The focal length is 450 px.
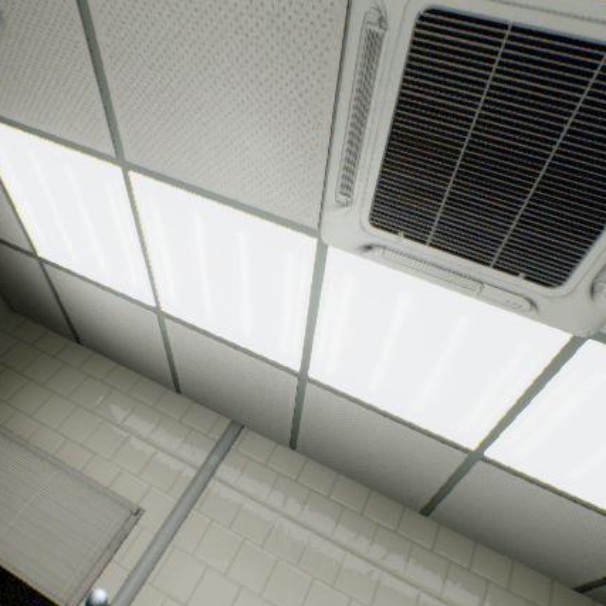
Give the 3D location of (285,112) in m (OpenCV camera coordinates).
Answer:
(-0.06, -0.63, 1.58)

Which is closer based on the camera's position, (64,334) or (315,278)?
(315,278)

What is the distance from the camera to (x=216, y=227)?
2089mm

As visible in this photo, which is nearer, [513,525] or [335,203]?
[335,203]

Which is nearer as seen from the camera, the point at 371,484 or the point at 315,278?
the point at 315,278

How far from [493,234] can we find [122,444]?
2.90 m

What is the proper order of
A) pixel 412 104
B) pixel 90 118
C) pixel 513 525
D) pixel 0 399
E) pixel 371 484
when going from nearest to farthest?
pixel 412 104 → pixel 90 118 → pixel 513 525 → pixel 371 484 → pixel 0 399

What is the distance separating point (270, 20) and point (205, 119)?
45 centimetres

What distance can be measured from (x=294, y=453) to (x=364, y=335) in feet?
5.11

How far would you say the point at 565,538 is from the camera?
247cm

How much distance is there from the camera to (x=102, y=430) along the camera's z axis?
329 cm

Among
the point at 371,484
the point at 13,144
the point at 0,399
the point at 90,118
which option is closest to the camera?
the point at 90,118

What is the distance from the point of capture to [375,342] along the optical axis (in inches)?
83.4

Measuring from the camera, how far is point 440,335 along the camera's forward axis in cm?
191

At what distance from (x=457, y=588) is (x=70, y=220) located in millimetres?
3238

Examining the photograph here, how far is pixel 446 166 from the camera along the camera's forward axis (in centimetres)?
138

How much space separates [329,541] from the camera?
2.89 m

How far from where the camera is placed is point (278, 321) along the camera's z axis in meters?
2.34

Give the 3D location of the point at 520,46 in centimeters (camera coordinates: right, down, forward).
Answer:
(50, -59, 113)

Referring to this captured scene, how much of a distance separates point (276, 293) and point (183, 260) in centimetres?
54

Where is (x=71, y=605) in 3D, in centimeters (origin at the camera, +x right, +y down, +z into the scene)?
(-136, 178, 250)

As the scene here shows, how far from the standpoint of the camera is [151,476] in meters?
3.08

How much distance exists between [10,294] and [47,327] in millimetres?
382
